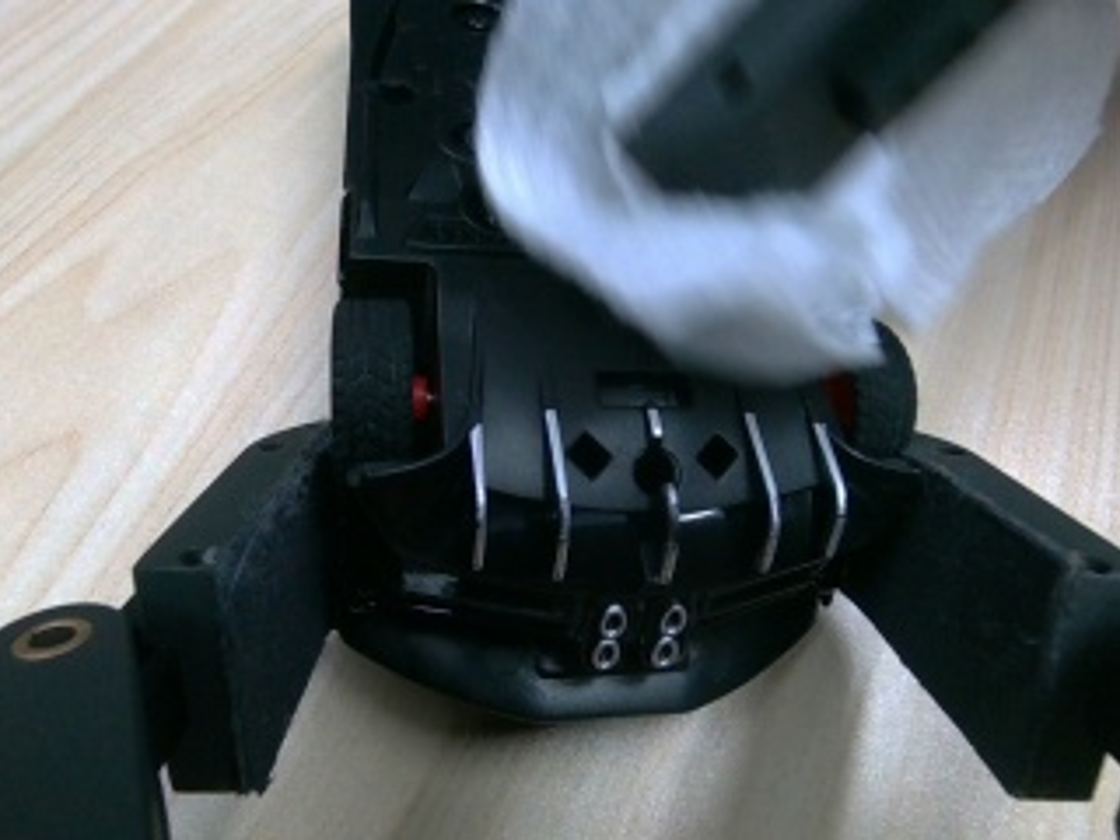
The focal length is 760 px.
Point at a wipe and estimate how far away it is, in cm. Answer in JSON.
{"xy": [757, 281], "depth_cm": 7.5}
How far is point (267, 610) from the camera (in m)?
0.069
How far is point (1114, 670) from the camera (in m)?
0.064
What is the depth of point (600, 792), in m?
0.098
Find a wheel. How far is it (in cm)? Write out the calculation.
Location: (376, 320)
Endpoints: (372, 299), (372, 460)
Size in the image = 460 - 299 = 161 px
Real size: about 1.7 cm
Distance = focal length * real size / size in the image = 760 * 1.7 / 161 = 8.0 cm
